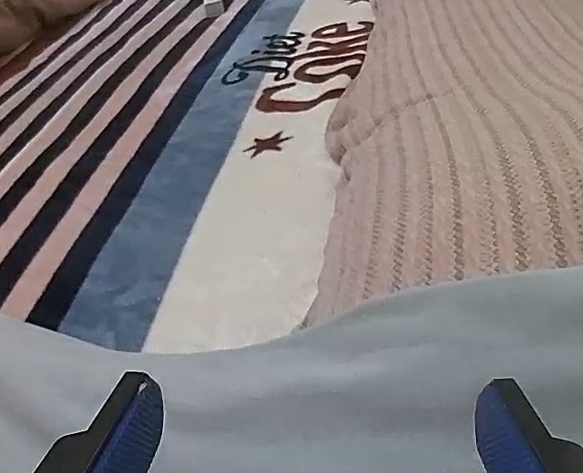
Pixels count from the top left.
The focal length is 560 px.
the depth at pixel (535, 262)?
I'd estimate 175mm.
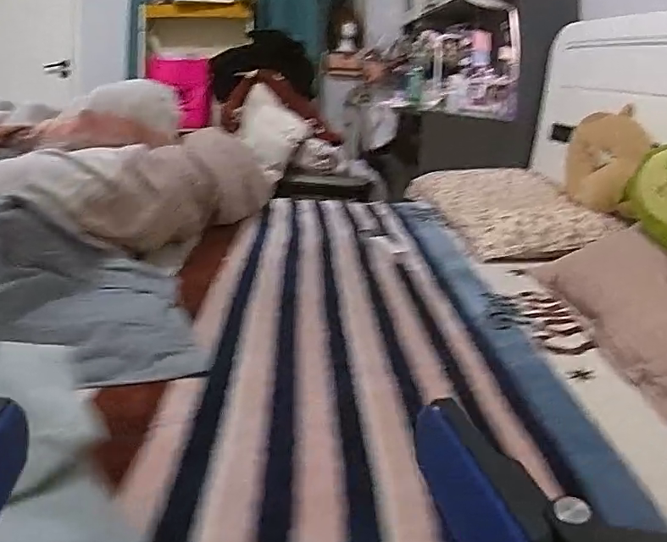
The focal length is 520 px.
the depth at pixel (607, 28)?
I'd estimate 1228mm.
